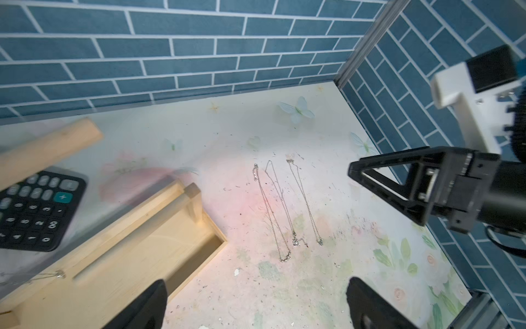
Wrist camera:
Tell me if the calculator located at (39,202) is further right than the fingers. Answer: nope
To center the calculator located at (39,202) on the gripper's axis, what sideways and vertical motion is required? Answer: The alignment correction needed for the calculator located at (39,202) in gripper coordinates is 35.0 cm to the left and 8.0 cm down.
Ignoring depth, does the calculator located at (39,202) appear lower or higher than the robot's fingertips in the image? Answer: In the image, the calculator located at (39,202) appears higher than the robot's fingertips.
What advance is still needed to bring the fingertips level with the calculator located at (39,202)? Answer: The remaining forward travel before the fingers are even with the calculator located at (39,202) is 18.5 cm.
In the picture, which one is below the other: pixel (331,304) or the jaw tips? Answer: Pixel (331,304) appears below the jaw tips in the picture.
